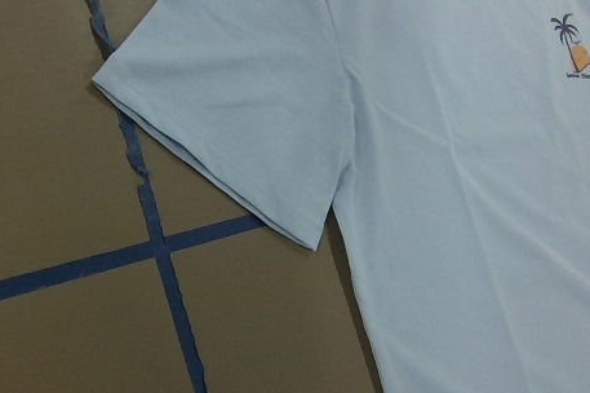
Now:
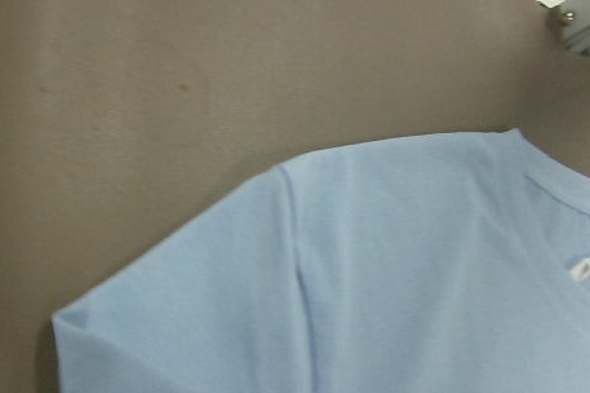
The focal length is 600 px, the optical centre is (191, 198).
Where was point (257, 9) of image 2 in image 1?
out of view
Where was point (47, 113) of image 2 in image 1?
out of view
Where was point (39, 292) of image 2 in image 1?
out of view
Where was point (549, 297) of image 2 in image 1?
out of view
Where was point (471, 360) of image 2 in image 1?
out of view
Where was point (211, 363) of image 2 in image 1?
out of view
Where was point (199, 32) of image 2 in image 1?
out of view
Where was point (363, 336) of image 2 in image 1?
out of view
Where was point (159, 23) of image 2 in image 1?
out of view
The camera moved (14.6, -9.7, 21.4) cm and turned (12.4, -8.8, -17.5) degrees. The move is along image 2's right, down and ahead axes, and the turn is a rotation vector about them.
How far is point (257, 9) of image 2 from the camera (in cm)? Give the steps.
Same point in image 1: out of view, so can't triangulate
Depth ≈ 29.2 cm
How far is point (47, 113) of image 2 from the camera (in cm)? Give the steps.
Same point in image 1: out of view, so can't triangulate
Depth ≈ 23.5 cm
